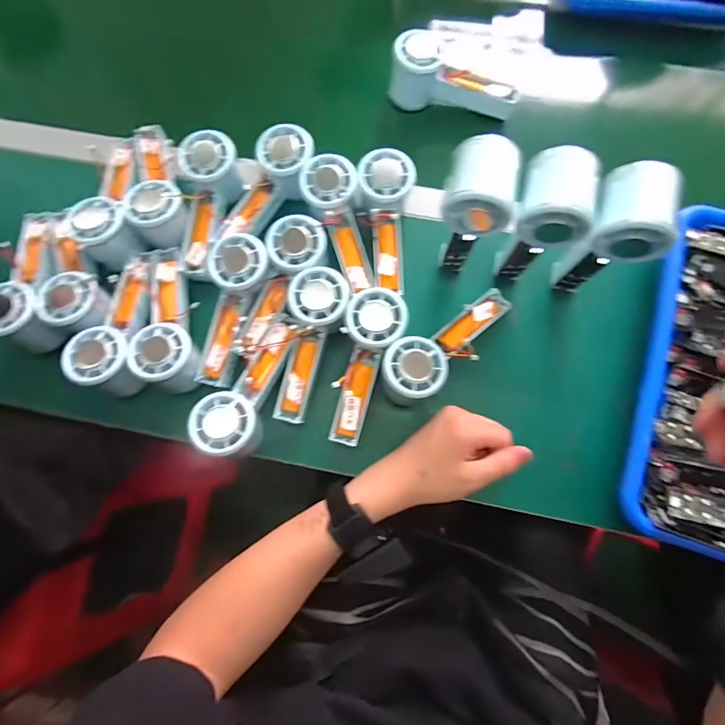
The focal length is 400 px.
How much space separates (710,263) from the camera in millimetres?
399

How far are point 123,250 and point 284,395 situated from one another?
24.1cm

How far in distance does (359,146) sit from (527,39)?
35.8cm

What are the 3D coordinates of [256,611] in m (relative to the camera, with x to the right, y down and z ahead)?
(-0.088, 0.206, 0.334)

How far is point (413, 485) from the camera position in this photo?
34.9cm

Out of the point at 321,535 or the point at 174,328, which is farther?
the point at 174,328

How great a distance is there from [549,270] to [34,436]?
0.612 metres

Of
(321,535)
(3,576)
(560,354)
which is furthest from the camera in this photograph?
(3,576)

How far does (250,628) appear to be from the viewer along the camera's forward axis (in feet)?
1.086

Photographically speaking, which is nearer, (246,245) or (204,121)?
(246,245)

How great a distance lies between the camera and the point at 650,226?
30.1 centimetres

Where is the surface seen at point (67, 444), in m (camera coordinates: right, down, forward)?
(-0.378, 0.105, 0.517)

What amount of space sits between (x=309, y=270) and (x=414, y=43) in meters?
0.303

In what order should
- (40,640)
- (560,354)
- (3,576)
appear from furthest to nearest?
(3,576) → (40,640) → (560,354)

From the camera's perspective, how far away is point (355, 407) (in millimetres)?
388

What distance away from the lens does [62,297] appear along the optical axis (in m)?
0.388

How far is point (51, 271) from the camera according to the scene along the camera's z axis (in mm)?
432

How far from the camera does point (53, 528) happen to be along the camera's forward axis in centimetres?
51.6

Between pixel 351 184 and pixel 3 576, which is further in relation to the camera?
pixel 3 576

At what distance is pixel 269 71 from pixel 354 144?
201mm

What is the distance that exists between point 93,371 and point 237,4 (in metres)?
0.698

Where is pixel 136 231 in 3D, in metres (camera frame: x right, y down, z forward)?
(-0.240, -0.139, 0.428)

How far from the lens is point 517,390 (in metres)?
0.445
